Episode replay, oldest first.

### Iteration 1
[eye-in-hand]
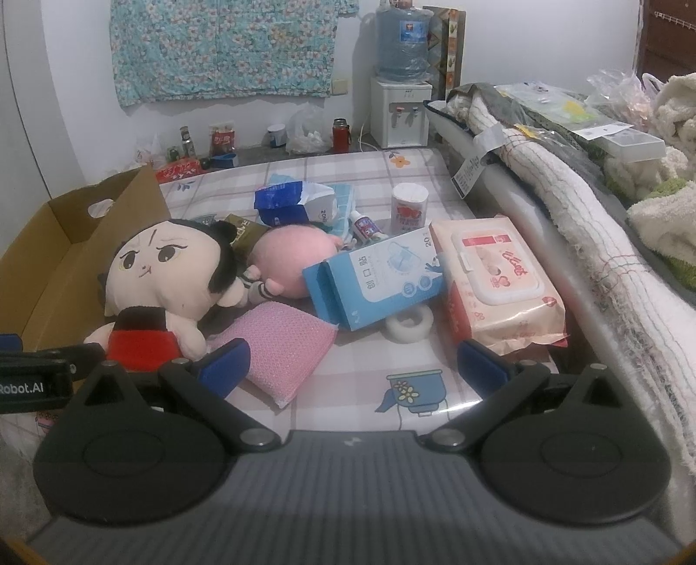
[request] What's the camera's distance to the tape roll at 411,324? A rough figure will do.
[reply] 349 mm.

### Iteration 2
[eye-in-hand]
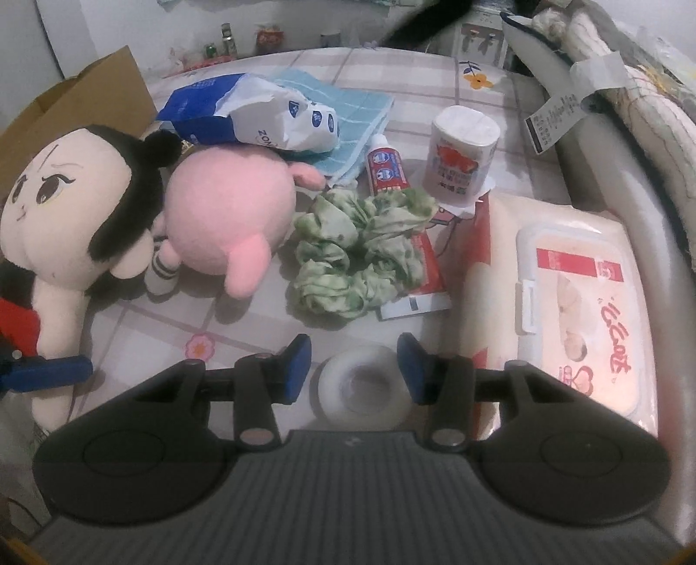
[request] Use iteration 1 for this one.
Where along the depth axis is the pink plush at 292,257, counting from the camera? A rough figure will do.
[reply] 360 mm.

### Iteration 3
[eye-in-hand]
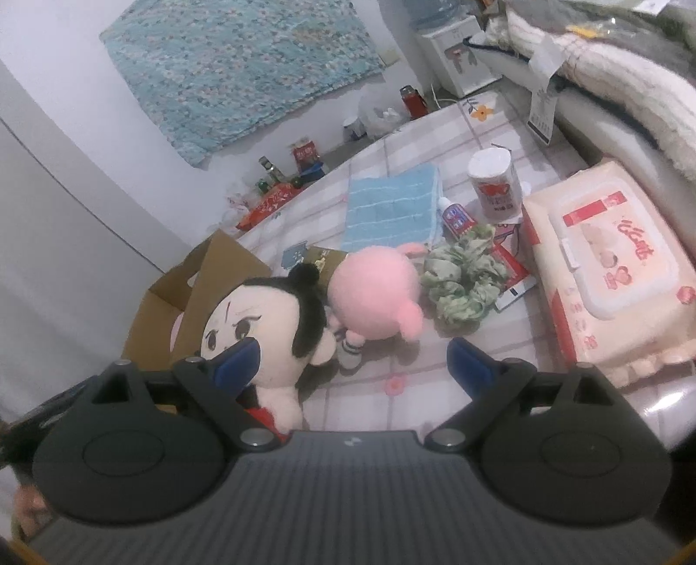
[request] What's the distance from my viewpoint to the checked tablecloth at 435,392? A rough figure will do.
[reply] 260 mm.
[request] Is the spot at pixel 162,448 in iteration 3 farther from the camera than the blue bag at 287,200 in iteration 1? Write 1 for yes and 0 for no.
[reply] 0
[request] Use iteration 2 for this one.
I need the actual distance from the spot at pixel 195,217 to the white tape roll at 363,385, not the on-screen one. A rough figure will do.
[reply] 129 mm.

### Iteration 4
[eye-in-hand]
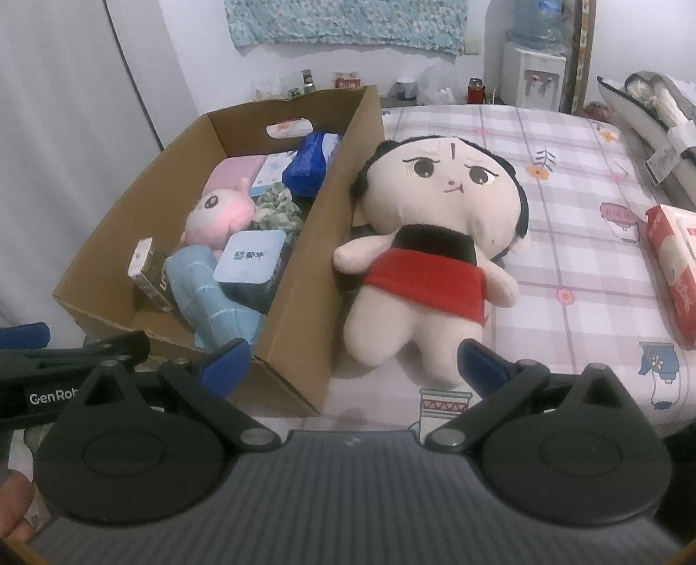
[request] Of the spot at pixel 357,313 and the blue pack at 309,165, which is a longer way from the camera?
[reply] The blue pack at 309,165.
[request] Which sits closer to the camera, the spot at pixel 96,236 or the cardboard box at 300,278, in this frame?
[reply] The cardboard box at 300,278.
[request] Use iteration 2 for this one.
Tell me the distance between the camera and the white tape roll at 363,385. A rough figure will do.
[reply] 169 mm.
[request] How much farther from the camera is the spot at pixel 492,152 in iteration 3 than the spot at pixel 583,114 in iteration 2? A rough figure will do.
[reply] 98 mm.
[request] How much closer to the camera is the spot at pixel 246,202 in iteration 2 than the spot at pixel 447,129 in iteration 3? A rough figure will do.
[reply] 303 mm.
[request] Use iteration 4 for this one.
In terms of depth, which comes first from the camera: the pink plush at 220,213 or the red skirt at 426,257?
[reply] The red skirt.
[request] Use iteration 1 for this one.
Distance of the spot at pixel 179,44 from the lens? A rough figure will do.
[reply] 1283 mm.
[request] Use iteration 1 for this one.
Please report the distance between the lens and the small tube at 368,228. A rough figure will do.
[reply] 441 mm.
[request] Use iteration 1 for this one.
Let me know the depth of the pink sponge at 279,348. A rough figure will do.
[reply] 332 mm.
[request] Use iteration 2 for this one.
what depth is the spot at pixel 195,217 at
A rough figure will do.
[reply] 159 mm.
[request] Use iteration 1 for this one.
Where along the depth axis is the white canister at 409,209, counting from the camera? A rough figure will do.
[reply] 438 mm.
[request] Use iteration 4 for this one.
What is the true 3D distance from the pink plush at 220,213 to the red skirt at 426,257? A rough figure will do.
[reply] 222 mm.
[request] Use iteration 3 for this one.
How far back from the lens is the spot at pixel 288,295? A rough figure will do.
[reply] 327 mm.
